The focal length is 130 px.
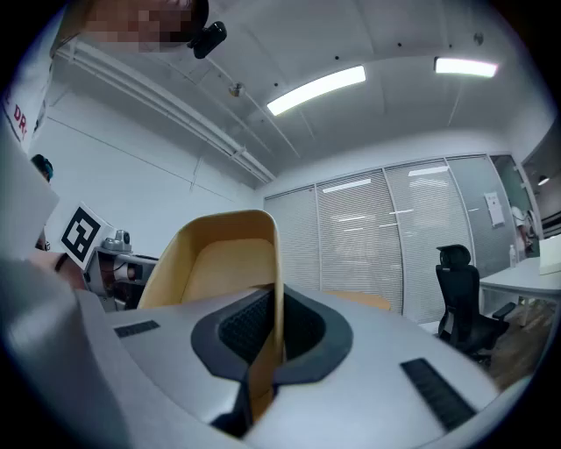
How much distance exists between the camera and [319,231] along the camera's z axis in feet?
6.347

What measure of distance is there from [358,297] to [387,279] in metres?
0.597

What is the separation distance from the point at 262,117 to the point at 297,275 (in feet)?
9.661

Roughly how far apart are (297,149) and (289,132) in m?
0.386

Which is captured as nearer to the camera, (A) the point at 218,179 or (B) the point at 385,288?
(B) the point at 385,288

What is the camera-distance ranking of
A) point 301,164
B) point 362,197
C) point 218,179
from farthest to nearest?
point 301,164
point 218,179
point 362,197

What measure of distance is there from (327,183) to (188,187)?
2.140 m

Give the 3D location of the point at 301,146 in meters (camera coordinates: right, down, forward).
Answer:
(0.430, -1.561, 2.527)

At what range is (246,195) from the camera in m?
2.656

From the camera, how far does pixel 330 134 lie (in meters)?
2.226

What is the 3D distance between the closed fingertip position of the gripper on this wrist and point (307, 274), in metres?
1.943

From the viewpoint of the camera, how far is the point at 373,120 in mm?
1785

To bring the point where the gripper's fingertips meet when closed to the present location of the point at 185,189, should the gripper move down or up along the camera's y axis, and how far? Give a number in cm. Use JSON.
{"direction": "up", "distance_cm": 50.8}

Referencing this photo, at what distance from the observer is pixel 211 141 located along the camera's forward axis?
172.2 cm

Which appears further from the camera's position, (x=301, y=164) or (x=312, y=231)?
(x=301, y=164)

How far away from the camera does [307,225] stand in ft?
6.787

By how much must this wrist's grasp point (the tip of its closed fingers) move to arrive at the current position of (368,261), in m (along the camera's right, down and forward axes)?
(1.134, 0.458, 1.368)

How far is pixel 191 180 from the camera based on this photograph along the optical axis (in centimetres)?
172.2

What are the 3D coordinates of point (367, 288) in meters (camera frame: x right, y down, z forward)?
(1.099, 0.846, 1.387)

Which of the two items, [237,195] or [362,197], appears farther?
[237,195]

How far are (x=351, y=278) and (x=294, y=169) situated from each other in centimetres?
210.6

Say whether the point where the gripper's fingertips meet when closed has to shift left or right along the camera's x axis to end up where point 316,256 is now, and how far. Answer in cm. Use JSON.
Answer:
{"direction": "right", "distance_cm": 52.9}

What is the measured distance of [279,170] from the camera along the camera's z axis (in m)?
2.688

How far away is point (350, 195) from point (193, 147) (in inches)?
103.38

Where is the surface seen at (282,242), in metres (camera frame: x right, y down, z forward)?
(0.039, 0.350, 2.221)

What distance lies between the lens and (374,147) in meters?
1.735

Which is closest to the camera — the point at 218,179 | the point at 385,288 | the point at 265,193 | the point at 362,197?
the point at 385,288
